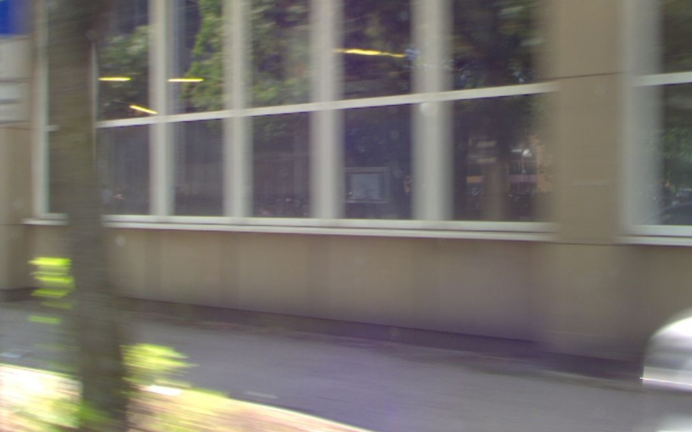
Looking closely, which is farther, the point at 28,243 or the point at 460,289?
the point at 28,243

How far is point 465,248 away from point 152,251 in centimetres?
392

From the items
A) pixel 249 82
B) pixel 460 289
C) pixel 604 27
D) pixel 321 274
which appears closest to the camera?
pixel 604 27

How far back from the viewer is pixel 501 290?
6.11 meters

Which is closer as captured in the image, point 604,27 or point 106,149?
point 106,149

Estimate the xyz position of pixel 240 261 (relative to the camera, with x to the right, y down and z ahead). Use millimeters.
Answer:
(-1140, 470, 7619)

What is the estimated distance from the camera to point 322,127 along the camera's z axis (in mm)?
7182

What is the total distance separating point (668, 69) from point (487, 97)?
1499mm

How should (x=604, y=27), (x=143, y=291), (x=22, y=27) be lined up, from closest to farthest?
1. (x=22, y=27)
2. (x=604, y=27)
3. (x=143, y=291)

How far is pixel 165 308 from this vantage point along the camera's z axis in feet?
27.1

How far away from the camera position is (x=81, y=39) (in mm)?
3748

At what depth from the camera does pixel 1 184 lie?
9.28m

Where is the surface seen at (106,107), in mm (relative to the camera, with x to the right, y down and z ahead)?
(-1347, -590, 3933)

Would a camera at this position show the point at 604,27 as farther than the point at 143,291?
No

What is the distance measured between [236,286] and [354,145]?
2125 mm

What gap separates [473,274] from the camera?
20.5 feet

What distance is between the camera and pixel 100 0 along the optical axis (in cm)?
374

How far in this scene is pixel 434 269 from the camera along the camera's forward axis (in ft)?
21.1

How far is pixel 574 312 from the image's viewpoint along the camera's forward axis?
5.46m

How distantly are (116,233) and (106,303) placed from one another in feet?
1.26

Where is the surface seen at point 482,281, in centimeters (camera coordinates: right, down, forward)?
(120, 54, 619)

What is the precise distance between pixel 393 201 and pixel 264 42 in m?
6.58

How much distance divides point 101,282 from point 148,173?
4945 millimetres
